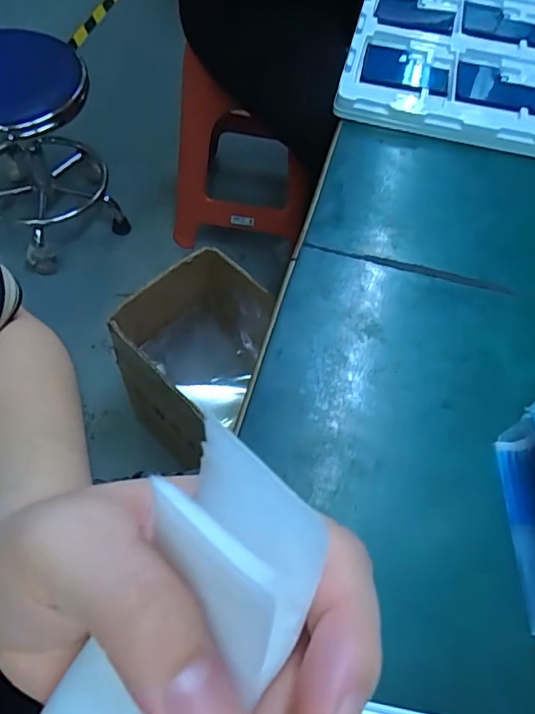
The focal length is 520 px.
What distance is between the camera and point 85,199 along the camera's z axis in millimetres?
1287

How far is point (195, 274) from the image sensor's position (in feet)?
2.940

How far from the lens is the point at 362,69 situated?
1.776 feet

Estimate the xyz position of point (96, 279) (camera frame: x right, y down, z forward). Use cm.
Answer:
(-43.6, -19.6, 134.1)

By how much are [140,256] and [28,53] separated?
18.68 inches

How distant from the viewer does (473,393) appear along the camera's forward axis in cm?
36.2

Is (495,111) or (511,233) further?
(495,111)

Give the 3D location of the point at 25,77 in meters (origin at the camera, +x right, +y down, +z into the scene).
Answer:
(-0.469, -0.539, 1.033)

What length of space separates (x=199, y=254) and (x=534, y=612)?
0.728 m

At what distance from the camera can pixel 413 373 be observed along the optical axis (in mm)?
371

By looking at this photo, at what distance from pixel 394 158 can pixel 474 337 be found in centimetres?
20.9

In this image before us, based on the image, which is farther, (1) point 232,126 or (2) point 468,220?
(1) point 232,126

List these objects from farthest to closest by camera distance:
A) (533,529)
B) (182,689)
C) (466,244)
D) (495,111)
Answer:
(495,111)
(466,244)
(533,529)
(182,689)

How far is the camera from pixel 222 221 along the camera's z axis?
1255mm

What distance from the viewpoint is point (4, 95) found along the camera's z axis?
3.309 feet

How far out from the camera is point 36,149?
1.250 meters

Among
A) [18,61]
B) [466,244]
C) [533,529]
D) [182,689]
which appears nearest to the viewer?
[182,689]

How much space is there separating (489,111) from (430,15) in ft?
0.628

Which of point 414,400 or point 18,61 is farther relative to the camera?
point 18,61

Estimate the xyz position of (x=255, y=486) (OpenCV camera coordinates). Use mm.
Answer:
(-2, 27, 106)

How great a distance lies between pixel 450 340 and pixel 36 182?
3.932ft

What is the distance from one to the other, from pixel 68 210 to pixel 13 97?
307mm

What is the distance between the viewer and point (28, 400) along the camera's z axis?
257mm
